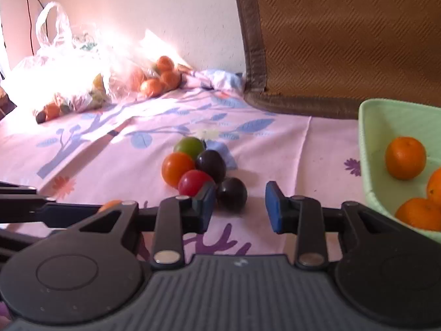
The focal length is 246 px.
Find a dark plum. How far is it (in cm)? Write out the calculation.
Location: (232, 193)
Edge pixels: (228, 211), (235, 177)
Size in the image = √((235 - 228)² + (211 - 177)²) = 35 px
Real size ≈ 2.6 cm
Depth = focal length · real size / size in the image = 246 · 2.6 / 35 = 18.3 cm
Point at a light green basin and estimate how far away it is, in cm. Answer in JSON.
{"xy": [409, 120], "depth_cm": 20.8}
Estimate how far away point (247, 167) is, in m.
0.224
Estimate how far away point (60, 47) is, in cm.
35.3
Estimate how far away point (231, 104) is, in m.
0.365
